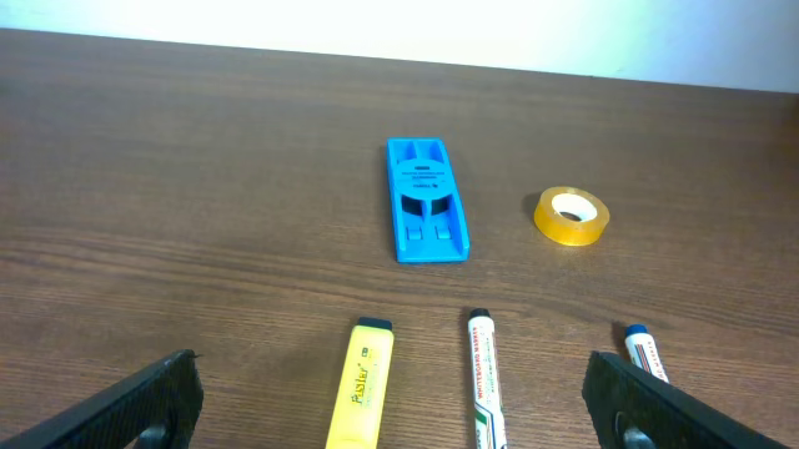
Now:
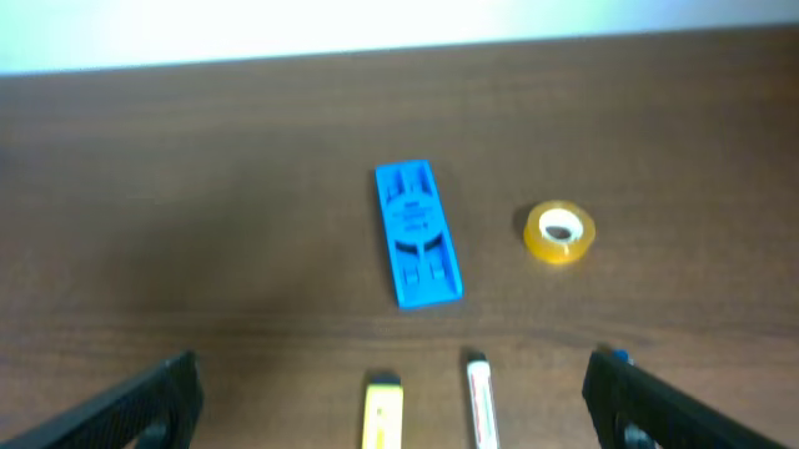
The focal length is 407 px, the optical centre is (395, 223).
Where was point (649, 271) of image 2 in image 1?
[664, 263]
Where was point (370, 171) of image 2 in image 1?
[379, 146]
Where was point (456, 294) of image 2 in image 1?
[461, 256]
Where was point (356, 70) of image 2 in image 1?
[377, 72]
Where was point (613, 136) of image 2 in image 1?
[623, 151]
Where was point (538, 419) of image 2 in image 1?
[546, 387]
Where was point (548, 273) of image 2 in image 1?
[559, 252]
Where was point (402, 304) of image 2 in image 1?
[401, 259]
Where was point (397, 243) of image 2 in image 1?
[403, 198]
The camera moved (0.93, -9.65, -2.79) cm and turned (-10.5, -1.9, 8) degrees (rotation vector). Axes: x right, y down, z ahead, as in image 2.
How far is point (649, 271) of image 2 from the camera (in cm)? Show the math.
Same point in image 1: (664, 263)
Lens distortion: small
Corrected for the turn = (664, 263) rotated by (10.5, 1.9, -8) degrees = (684, 148)
Parallax in y = 148 - 271 = -123 px
Pixels from centre = 148 - 223 = -75 px
Depth = (focal length * move down - pixels from centre * move ahead) / parallax = (407 * (-9.65) - (-75) * (-2.79)) / (-123) = (-3927.55 - 209.25) / (-123) = -4136.8 / (-123) = 33.6 cm
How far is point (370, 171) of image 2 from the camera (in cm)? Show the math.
Same point in image 1: (379, 146)
Lens distortion: small
Corrected for the turn = (379, 146) rotated by (10.5, 1.9, -8) degrees = (376, 68)
Parallax in y = 68 - 171 = -103 px
Pixels from centre = 68 - 223 = -155 px
Depth = (focal length * move down - pixels from centre * move ahead) / parallax = (407 * (-9.65) - (-155) * (-2.79)) / (-103) = (-3927.55 - 432.45) / (-103) = -4360 / (-103) = 42.3 cm
